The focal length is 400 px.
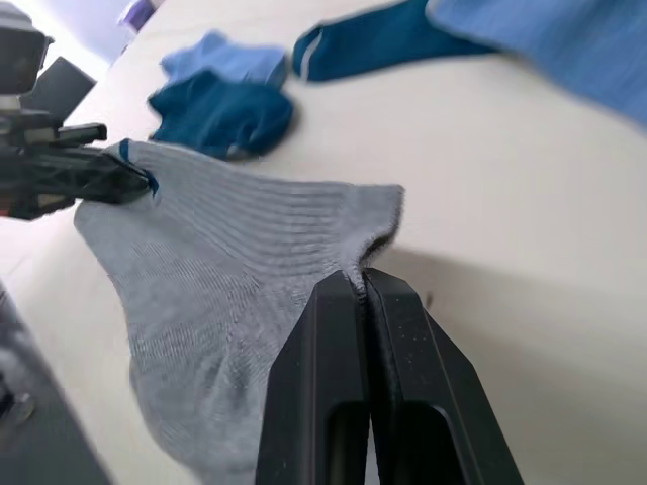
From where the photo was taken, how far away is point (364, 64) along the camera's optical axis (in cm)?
29.3

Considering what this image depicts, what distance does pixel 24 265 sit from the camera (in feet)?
1.33

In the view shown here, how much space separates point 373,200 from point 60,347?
29.7 centimetres

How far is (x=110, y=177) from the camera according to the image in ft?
0.72

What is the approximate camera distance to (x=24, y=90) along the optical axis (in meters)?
0.24

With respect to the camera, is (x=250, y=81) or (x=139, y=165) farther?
(x=250, y=81)

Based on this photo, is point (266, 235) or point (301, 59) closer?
point (266, 235)

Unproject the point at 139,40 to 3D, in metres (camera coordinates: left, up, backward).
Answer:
(0.308, 0.333, -0.650)

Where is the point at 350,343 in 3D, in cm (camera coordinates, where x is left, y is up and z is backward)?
(-0.4, -1.7, -6.5)

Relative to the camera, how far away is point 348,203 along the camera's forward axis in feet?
0.40

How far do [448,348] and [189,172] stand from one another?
5.82 inches

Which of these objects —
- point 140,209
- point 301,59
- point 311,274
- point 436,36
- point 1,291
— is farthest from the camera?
point 1,291

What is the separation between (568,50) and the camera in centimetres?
20.2

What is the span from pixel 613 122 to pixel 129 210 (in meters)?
0.23

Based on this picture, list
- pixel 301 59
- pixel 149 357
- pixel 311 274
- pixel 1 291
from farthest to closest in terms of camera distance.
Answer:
pixel 1 291 → pixel 301 59 → pixel 149 357 → pixel 311 274

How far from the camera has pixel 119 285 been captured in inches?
7.02

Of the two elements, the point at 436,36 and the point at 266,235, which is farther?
the point at 436,36

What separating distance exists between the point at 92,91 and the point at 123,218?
1.852 ft

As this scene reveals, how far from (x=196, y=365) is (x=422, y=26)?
263mm

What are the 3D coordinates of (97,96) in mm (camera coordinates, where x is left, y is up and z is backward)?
(350, 223, -604)

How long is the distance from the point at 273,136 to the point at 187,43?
30.4cm

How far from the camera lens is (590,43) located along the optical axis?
0.20m

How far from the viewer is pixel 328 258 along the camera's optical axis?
0.12m
